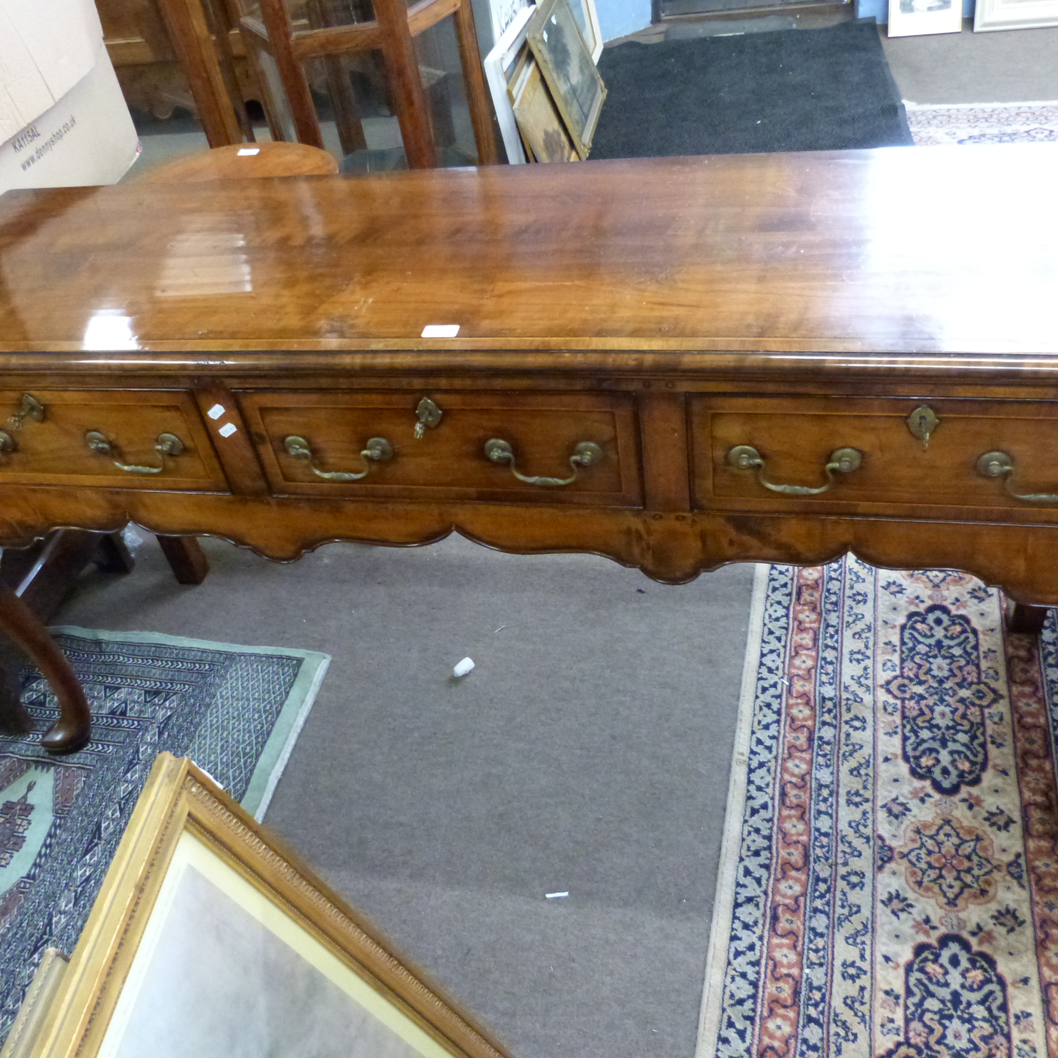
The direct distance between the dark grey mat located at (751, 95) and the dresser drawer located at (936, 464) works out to 2.74 metres.
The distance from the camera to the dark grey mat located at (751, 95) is 4.06 metres.
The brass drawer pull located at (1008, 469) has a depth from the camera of 1.54 metres.
